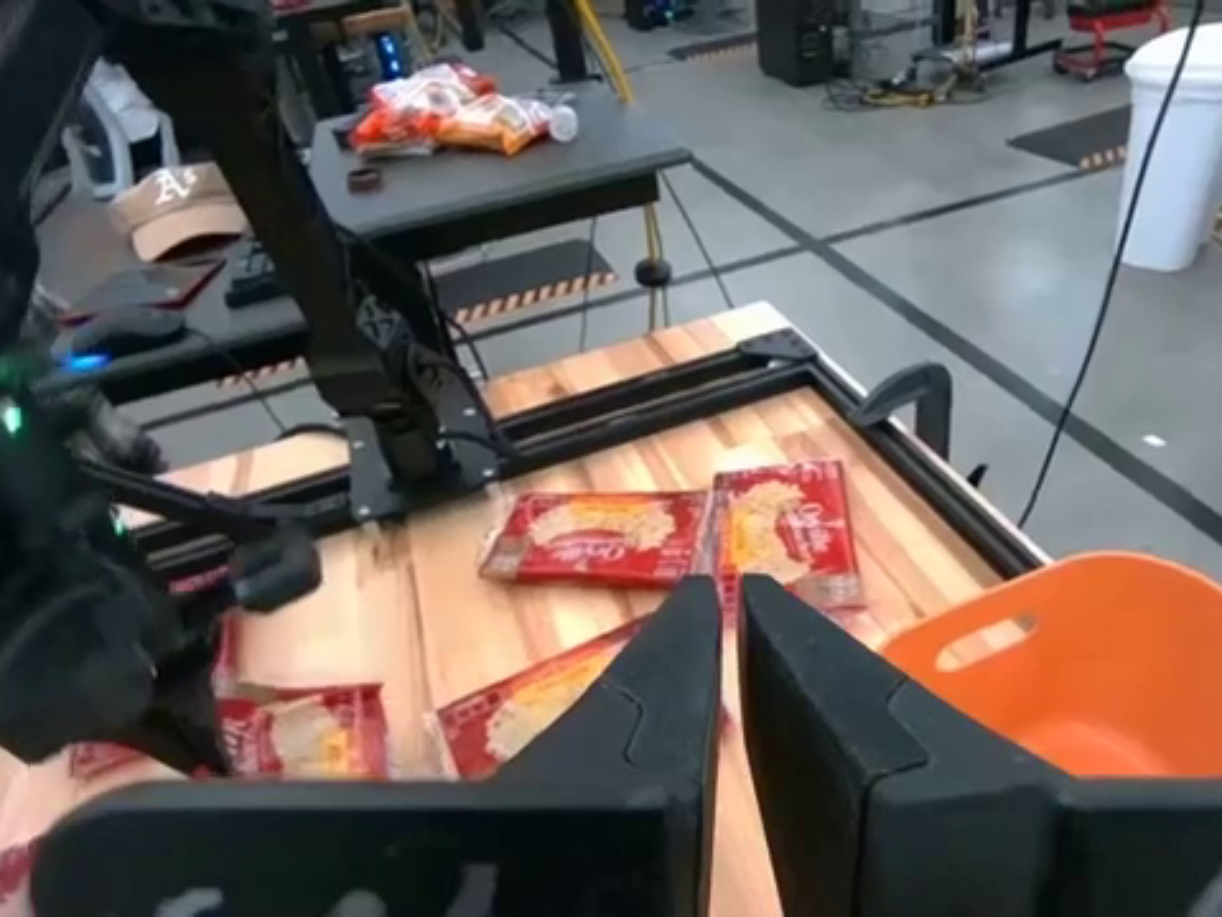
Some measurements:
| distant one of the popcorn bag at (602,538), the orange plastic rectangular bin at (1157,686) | the popcorn bag |
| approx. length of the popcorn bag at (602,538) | 0.169 meters |
